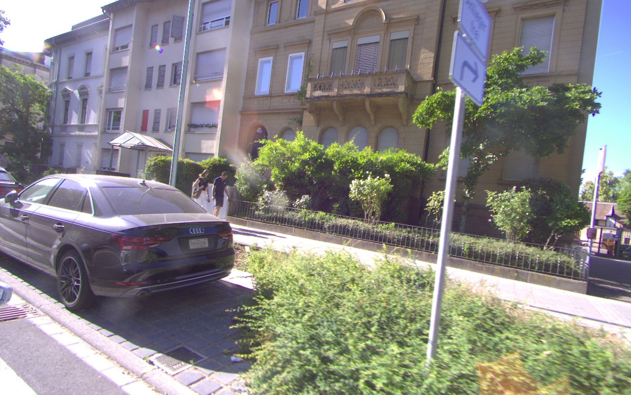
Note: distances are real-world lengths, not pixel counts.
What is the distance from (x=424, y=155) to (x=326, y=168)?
3.81 meters

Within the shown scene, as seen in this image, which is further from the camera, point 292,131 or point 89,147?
point 89,147

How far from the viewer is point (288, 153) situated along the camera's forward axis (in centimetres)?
1291

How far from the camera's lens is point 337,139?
14.5 meters

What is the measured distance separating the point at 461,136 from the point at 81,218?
12.8 feet

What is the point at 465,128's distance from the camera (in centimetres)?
236

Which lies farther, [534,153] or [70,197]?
[534,153]

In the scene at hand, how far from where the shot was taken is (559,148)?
9252 mm

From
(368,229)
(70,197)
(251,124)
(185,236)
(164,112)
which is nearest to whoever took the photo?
(185,236)

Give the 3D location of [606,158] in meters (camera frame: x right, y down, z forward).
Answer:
(5.93, -0.94, 6.64)

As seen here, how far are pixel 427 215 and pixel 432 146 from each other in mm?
3193

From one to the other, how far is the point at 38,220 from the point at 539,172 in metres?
12.9

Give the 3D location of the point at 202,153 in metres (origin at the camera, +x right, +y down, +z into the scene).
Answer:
(-6.41, -2.84, 18.14)

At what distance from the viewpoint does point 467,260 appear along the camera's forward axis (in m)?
7.94

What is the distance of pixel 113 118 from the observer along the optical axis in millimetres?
24107

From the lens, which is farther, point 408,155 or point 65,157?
point 65,157

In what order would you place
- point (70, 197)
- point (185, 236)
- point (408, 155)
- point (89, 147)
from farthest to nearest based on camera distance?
point (89, 147)
point (408, 155)
point (70, 197)
point (185, 236)

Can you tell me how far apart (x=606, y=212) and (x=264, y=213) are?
267 feet

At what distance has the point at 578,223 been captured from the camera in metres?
8.13

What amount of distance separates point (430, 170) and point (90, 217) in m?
10.0

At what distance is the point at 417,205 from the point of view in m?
12.4

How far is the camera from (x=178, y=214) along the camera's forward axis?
4.08m

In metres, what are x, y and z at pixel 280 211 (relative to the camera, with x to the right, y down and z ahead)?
(-1.26, 0.17, 11.27)
